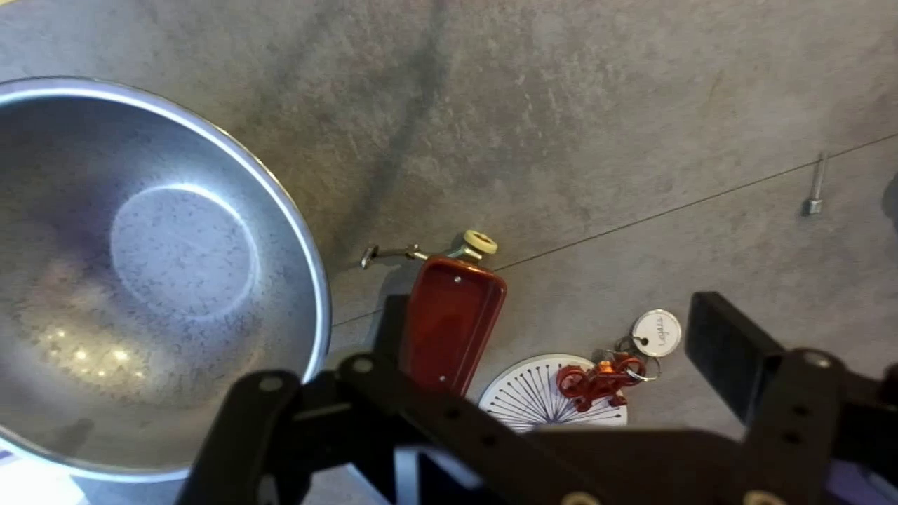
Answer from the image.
To tow the steel bowl at x=163, y=285 closer to the centre of the photo, which side of it should the rope be tied to, right or left?
A: left B: right

B

Which side of the steel bowl at x=163, y=285 do I nudge, left or right, so it ends up farther from the middle of the image?
A: left B: right

B

Which direction, left or right, would a camera pan that heads away from the white disc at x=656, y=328?
A: right B: left

B

